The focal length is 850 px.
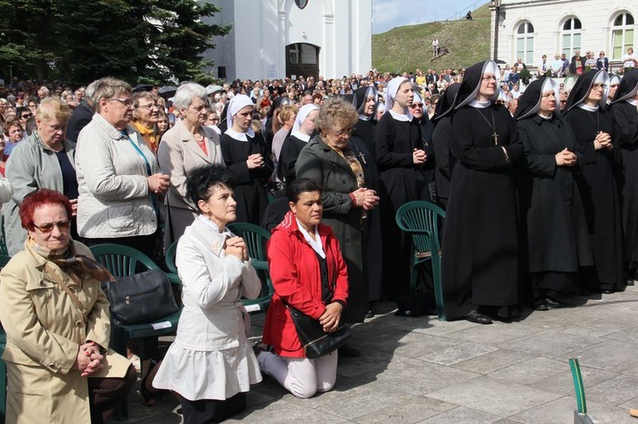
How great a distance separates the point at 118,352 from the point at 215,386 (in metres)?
0.72

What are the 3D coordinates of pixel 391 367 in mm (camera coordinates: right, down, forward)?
(534, 1143, 6258)

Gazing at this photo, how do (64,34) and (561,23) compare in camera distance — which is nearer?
(64,34)

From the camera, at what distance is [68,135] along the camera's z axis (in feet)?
24.3

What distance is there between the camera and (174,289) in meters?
7.21

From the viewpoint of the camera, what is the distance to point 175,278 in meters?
6.21

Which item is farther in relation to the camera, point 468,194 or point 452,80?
point 452,80

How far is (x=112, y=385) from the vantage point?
4820mm

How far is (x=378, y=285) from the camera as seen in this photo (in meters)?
7.77

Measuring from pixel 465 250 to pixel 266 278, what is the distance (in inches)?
74.4

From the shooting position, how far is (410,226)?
26.0 ft

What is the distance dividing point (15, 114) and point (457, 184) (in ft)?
24.5

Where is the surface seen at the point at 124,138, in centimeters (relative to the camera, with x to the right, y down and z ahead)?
(-145, -55, 637)

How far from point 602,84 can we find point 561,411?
185 inches

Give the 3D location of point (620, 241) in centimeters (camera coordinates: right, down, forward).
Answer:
(311, 31, 878)

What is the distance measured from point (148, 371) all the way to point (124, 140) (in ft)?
5.82

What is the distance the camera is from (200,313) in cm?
527

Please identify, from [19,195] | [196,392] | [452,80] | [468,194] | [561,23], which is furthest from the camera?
[561,23]

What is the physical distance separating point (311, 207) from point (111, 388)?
5.98 ft

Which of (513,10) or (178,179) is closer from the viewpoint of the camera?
(178,179)

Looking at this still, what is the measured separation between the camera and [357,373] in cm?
619

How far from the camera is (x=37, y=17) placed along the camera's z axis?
29.6 m

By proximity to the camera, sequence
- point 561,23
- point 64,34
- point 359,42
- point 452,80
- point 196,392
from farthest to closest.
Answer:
point 561,23 → point 359,42 → point 452,80 → point 64,34 → point 196,392
